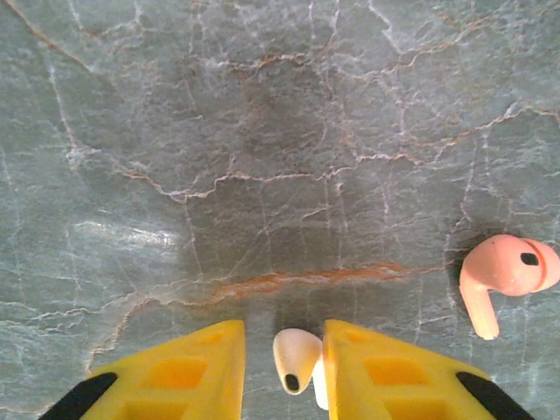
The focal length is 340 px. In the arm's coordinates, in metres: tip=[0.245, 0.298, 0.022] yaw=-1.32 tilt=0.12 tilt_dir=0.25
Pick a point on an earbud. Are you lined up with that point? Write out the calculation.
Earbud: at (508, 264)
Going straight down, the gripper lands at: (284, 331)
Error right in the image ~ 0.054 m
Error up in the image ~ 0.024 m
Image right, in the arm's axes = (cos(yaw), sin(yaw)) = (cos(-1.32), sin(-1.32)) = (0.248, -0.969)
Image up, in the arm's axes = (-sin(yaw), cos(yaw)) = (0.969, 0.248)
Move = error right * image right + error up * image up = 0.054 * (0.248, -0.969) + 0.024 * (0.969, 0.248) = (0.037, -0.046) m
Goal = tip + move = (0.245, 0.298) + (0.037, -0.046) = (0.282, 0.252) m
Distance to move = sqrt(0.037**2 + (-0.046)**2) = 0.059 m
Lined up (within 0.02 m)? 0.059 >= 0.02, so no
